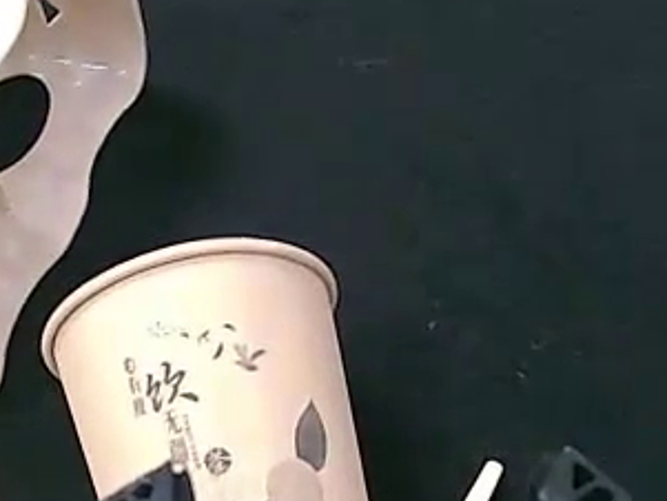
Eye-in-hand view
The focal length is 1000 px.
Prompt: How far does the camera sit from pixel (335,100) in m?
Response: About 0.320m from the camera.

Prompt: What is the depth value of pixel (364,417) in m?
Response: Looks like 0.259m.

Prompt: What's the z-distance of pixel (60,103) from the camera in m?
Response: About 0.311m.

Prompt: I need to know: is pixel (621,371) nearer the camera than pixel (298,457) is? Write 1 for yes and 0 for no.
Response: 0

Prompt: is pixel (320,240) further away than 0.2m from cam
Write 1 for yes and 0 for no.
Response: 1

Prompt: Range to pixel (504,291) in m?
Response: Somewhere near 0.278m.

Prompt: What is the Euclidean distance between pixel (298,457) and pixel (335,100) in m?
Response: About 0.154m apart.

